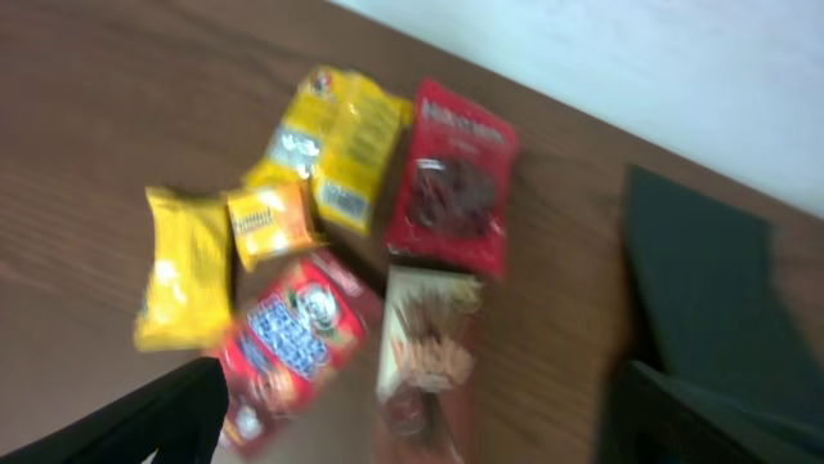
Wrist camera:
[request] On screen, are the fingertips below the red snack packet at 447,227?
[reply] Yes
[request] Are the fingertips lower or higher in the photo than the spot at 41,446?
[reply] Higher
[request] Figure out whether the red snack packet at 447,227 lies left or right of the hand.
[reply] Right
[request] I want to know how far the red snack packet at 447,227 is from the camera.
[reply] Approx. 14.4 inches
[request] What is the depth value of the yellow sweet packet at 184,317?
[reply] Approx. 11.9 inches
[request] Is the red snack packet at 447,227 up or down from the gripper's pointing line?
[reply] Down
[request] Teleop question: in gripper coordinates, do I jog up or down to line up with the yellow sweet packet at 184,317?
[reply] Down
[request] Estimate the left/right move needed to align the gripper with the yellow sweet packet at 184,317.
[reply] Left by 6.6 inches
